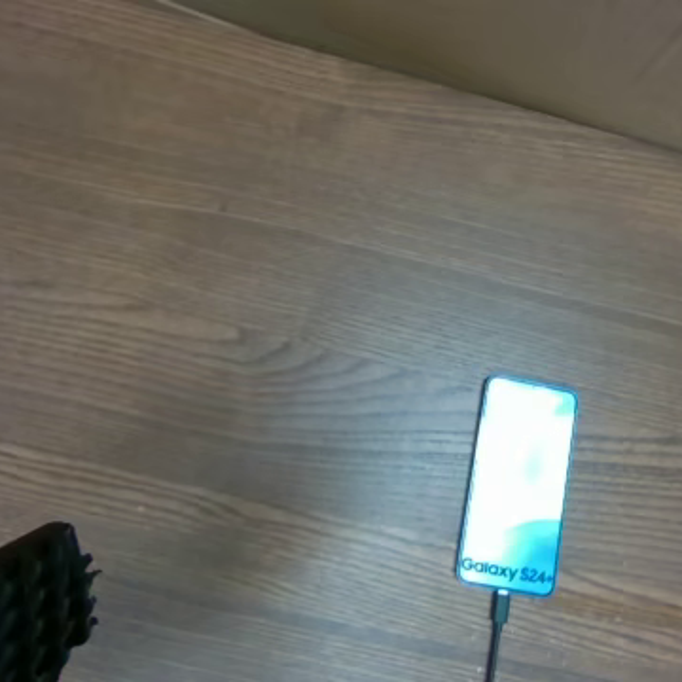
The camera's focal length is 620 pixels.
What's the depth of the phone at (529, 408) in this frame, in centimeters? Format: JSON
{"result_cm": 48.6}
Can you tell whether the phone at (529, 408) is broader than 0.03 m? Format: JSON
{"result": true}
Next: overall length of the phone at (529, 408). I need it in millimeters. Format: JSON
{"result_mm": 158}
